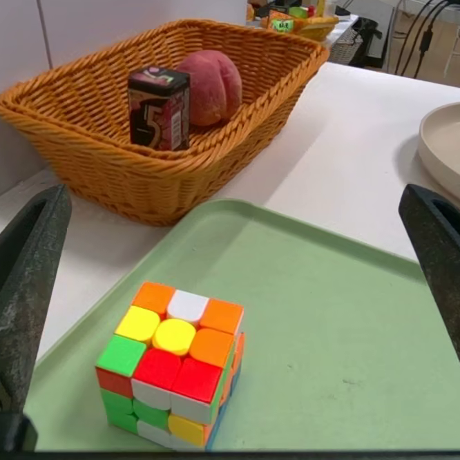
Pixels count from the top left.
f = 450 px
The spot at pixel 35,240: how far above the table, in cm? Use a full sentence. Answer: Measured up from the table, the spot at pixel 35,240 is at 17.3 centimeters.
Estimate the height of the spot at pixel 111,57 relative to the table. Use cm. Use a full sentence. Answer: The spot at pixel 111,57 is 7.7 centimeters above the table.
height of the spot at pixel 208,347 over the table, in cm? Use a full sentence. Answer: The spot at pixel 208,347 is 6.1 centimeters above the table.
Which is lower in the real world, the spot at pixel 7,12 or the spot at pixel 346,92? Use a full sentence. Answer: Of the spot at pixel 7,12 and the spot at pixel 346,92, the spot at pixel 346,92 is lower.
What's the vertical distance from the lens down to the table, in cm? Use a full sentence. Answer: The camera is 23.9 centimeters above the table.
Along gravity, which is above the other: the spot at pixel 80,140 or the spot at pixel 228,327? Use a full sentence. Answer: The one that's higher is the spot at pixel 80,140.
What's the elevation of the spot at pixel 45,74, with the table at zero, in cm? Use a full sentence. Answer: Relative to the table, the height of the spot at pixel 45,74 is 8.4 centimeters.
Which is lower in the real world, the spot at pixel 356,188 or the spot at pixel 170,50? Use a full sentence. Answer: Of the spot at pixel 356,188 and the spot at pixel 170,50, the spot at pixel 356,188 is lower.
